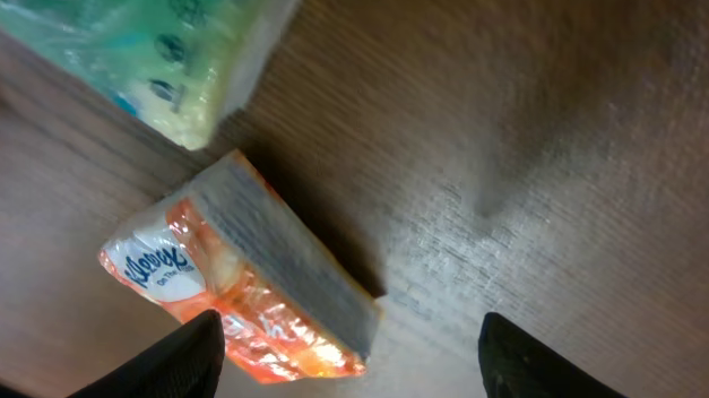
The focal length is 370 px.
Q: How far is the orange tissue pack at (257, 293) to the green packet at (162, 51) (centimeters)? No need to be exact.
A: 6 cm
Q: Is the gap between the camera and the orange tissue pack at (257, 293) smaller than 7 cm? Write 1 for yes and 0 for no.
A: 0
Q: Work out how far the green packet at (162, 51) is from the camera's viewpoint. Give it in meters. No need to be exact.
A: 0.06 m
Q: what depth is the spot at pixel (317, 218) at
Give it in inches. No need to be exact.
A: 4 in
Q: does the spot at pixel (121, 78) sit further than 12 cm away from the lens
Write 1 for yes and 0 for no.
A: 0
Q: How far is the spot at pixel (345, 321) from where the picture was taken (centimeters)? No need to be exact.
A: 11 cm
